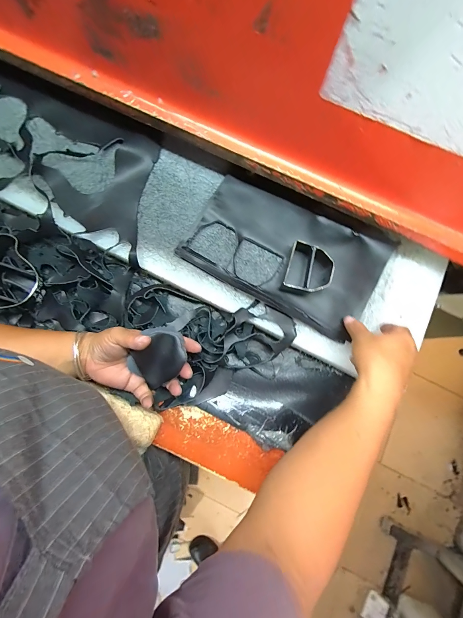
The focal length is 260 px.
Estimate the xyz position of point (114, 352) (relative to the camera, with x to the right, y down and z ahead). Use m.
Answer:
(-0.149, 0.053, 0.340)

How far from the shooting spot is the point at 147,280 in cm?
43.7

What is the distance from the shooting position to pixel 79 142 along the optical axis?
16.84 inches

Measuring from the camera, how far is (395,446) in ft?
4.631

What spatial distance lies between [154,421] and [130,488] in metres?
0.153

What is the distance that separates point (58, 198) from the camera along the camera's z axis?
1.360 feet

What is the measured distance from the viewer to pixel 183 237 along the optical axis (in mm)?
417

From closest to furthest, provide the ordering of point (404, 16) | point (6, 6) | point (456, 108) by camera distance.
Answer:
point (404, 16), point (456, 108), point (6, 6)

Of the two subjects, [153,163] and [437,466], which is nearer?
[153,163]

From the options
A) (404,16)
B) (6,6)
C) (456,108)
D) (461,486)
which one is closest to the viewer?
(404,16)

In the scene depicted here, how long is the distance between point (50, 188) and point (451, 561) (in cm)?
206.2

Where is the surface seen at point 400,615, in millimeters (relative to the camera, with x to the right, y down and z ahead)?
(767, 1385, 1252)

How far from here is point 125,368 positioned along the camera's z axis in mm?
367

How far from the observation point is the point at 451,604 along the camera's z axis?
3.924ft

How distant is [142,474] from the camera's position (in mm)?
250

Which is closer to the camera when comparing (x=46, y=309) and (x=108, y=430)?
(x=108, y=430)

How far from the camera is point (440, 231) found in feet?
1.193

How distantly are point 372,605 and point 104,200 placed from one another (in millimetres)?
1914

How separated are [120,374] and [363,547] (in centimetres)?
166.0

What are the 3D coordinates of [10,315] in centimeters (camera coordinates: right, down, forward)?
(-32.7, 0.8, 39.4)

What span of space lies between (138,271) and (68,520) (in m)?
0.332

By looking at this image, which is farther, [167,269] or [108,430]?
[167,269]

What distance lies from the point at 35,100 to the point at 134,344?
47.1 cm
